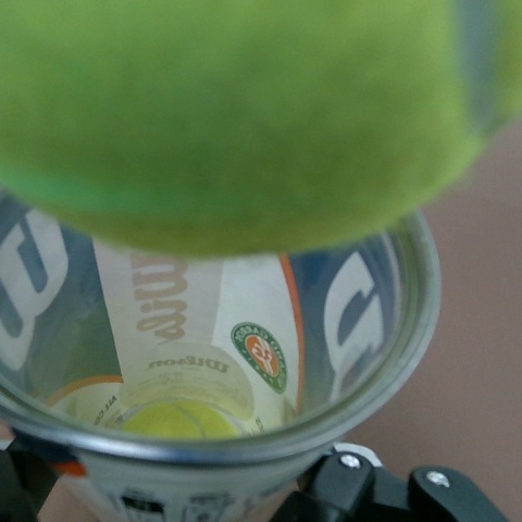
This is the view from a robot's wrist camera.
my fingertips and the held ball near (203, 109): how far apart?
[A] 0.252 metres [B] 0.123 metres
B
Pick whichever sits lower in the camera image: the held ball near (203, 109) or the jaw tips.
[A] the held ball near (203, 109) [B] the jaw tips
B
